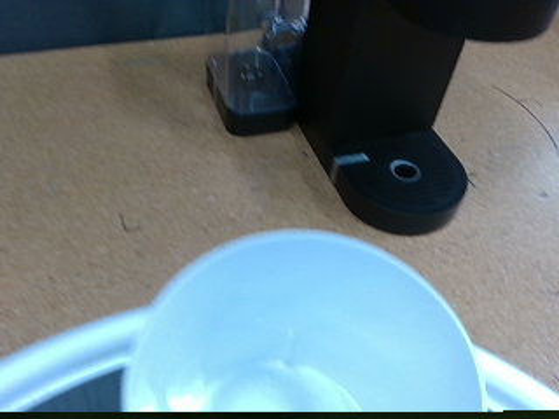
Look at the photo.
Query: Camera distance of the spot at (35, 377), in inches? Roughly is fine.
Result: 7 in
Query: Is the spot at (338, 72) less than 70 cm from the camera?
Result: yes
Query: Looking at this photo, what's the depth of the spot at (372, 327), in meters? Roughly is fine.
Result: 0.15 m
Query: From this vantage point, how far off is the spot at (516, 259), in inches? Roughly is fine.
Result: 19 in
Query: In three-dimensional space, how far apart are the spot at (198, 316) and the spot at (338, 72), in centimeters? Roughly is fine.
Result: 37 cm
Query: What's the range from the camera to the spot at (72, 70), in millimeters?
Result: 610 mm
